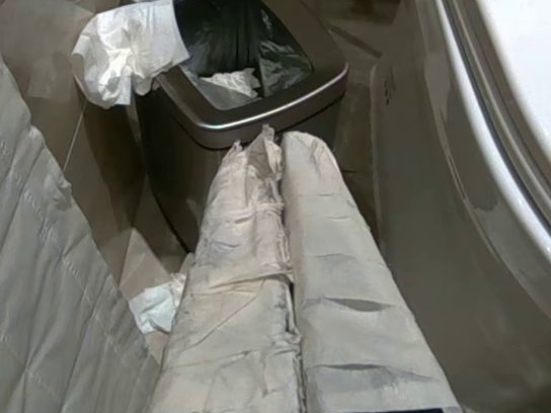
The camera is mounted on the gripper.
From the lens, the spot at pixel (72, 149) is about 60.5 cm away.
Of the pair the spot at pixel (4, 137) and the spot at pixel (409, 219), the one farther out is the spot at pixel (409, 219).
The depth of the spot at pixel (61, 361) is 29.7 cm.
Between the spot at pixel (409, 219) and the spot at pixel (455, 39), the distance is 25.0 cm.
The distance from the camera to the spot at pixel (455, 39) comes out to 49.2 cm.
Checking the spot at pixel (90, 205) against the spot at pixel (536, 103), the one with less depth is the spot at pixel (536, 103).
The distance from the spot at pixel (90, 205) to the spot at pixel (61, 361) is 40.7 cm.
